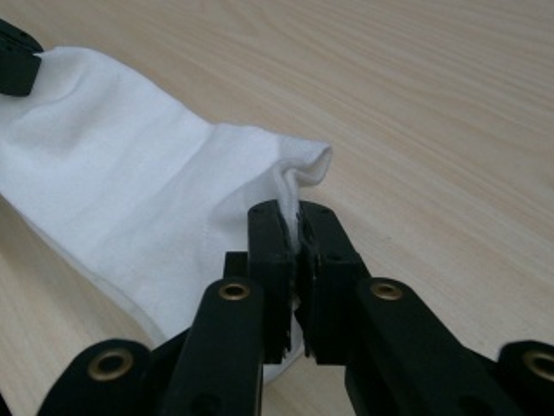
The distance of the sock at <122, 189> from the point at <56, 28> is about 0.221 m.
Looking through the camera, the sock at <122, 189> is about 0.150 m away.
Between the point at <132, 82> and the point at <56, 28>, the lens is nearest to the point at <132, 82>.
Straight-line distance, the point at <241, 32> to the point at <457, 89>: 0.151 m.
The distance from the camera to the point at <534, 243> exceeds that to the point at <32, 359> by 0.025 m.
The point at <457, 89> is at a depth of 0.233 m.
